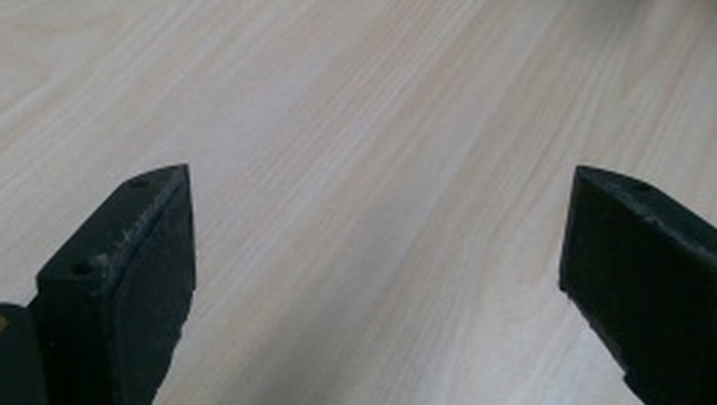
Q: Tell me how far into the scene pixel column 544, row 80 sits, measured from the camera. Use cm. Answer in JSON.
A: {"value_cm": 23.2}
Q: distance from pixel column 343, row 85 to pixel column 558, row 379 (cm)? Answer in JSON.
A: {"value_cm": 11.6}
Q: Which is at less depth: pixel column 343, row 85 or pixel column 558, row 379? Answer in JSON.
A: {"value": "pixel column 558, row 379"}
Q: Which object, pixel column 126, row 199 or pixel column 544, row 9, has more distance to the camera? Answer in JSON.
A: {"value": "pixel column 544, row 9"}
